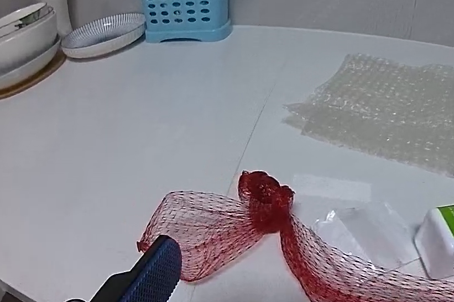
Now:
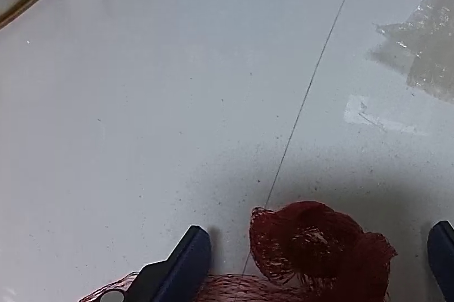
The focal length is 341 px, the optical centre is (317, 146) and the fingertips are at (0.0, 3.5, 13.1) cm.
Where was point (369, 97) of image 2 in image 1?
[277, 143]
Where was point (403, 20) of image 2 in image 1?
[301, 100]
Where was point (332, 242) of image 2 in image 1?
[270, 187]
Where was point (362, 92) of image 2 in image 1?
[274, 140]
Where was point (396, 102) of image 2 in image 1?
[292, 144]
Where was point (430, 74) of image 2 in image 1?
[314, 129]
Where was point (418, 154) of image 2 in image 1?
[299, 167]
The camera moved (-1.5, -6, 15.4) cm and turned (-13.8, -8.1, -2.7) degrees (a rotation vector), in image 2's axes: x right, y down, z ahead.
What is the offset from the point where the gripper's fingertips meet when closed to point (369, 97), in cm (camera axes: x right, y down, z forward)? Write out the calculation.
Match in image 1: (277, 143)
Lens distortion: small
Without the rotation = (277, 143) rotated by (13.8, 8.1, 2.7) degrees = (327, 58)
Disparity in x = 327 − 369 = -42 px
Pixels from centre = 327 − 317 = 10 px
Depth = (focal length × move right − pixels from centre × move ahead) / disparity = (341 × (-1.5) − 10 × 15.4) / (-42) = (-511.5 − 154) / (-42) = -665.5 / (-42) = 15.8 cm
Right of the camera = (x − centre x) × depth / focal length = (369 − 317) × 15.8 / 341 = 2.4 cm
Down from the camera = (y − centre y) × depth / focal length = (97 − 146) × 15.8 / 341 = -2.3 cm
From the fingertips = (right, down, depth) − fingertips = (2.4, -2.3, 15.8) − (0.0, 3.5, 13.1) = (2.4, -5.8, 2.7) cm
Would the fingertips close on that exact spot? no
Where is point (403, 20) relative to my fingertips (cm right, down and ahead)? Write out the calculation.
Match in image 1: (301, 100)
Lens distortion: too large to triangulate
Depth by eye ≈ 21.2 cm
Right of the camera ≈ 5.7 cm
Down from the camera ≈ -8.5 cm
From the fingertips = (right, down, depth) − fingertips = (5.7, -8.5, 21.2) − (0.0, 3.5, 13.1) = (5.7, -12.0, 8.1) cm
Would the fingertips close on that exact spot? no
